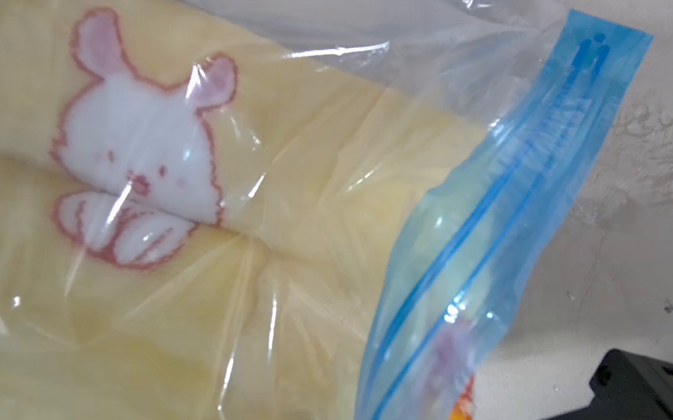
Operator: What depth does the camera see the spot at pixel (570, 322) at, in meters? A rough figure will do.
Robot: 0.22
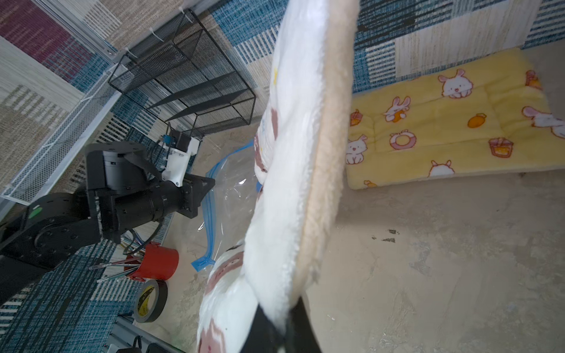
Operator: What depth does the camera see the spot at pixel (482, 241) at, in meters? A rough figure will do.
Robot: 0.34
